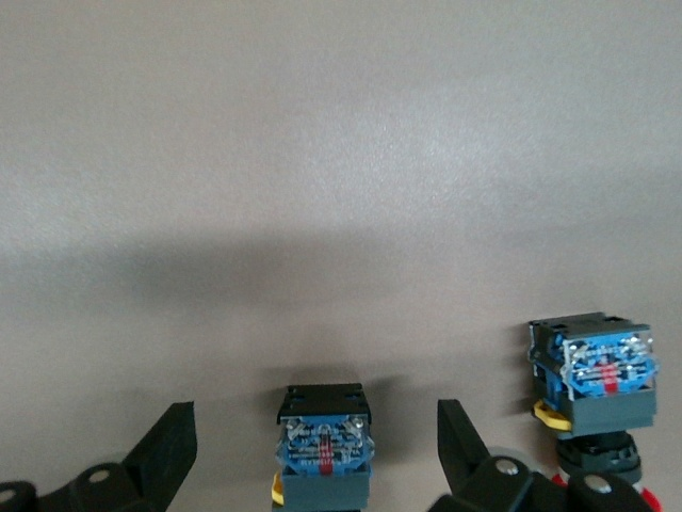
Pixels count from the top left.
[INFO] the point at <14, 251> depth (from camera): 16.5 cm
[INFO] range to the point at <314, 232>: 16.7 cm
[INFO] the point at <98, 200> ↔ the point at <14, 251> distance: 4.0 cm
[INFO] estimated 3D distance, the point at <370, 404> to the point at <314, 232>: 7.7 cm
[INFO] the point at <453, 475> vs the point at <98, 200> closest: the point at <453, 475>
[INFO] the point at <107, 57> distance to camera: 15.8 cm
